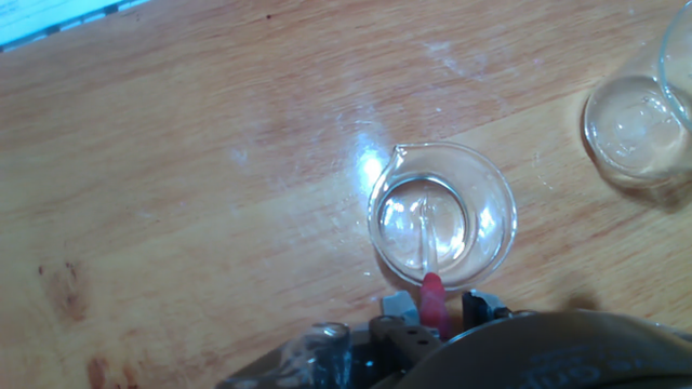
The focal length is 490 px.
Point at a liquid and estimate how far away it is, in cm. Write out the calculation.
Pixel: (638, 135)
Edges: (604, 85), (662, 173)
Span in pixels = sqrt((662 - 604)^2 + (173 - 85)^2) = 105 px
Real span ≈ 6.7 cm
Distance = focal length * real span / span in pixels = 490 * 6.7 / 105 = 31.3 cm
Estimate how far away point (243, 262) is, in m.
0.326
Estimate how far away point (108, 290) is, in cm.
32.9
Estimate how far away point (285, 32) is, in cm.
34.3
